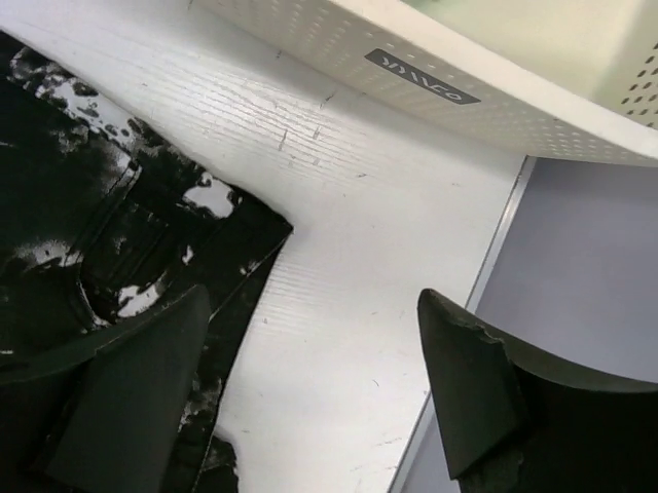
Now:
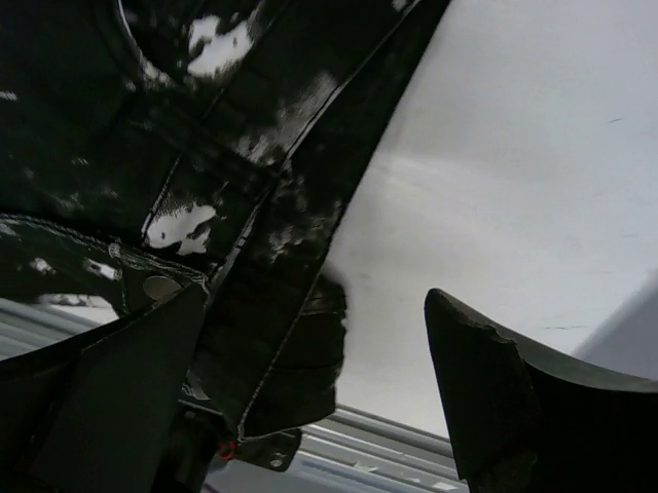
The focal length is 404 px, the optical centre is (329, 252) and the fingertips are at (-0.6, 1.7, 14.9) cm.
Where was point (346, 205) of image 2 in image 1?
[226, 381]
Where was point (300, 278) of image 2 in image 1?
[200, 439]
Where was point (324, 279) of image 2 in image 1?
[216, 439]
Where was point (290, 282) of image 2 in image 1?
[193, 443]
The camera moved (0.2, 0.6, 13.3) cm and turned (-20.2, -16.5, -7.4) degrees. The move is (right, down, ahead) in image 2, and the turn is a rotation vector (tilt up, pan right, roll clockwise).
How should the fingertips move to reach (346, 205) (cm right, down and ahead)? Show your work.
In image 1: (226, 381)
Lens distortion: small, but the parallax is too slight for a reliable depth
Depth by eye ≈ 20.5 cm
Right of the camera = (x - centre x) * depth / focal length = (346 - 329) * 20.5 / 404 = 0.9 cm
Down from the camera = (y - centre y) * depth / focal length = (205 - 252) * 20.5 / 404 = -2.4 cm
Offset = (right, down, depth) - fingertips = (0.9, -2.4, 20.5) - (-0.6, 1.7, 14.9) = (1.5, -4.1, 5.6) cm
Between the fingers? no
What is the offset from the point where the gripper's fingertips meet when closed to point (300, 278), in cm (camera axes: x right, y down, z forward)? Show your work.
In image 1: (200, 439)
Lens distortion: small, but the parallax is too slight for a reliable depth
Depth by eye ≈ 20.6 cm
Right of the camera = (x - centre x) * depth / focal length = (300 - 329) * 20.6 / 404 = -1.5 cm
Down from the camera = (y - centre y) * depth / focal length = (278 - 252) * 20.6 / 404 = 1.3 cm
Offset = (right, down, depth) - fingertips = (-1.5, 1.3, 20.6) - (-0.6, 1.7, 14.9) = (-0.9, -0.4, 5.7) cm
Between the fingers? no
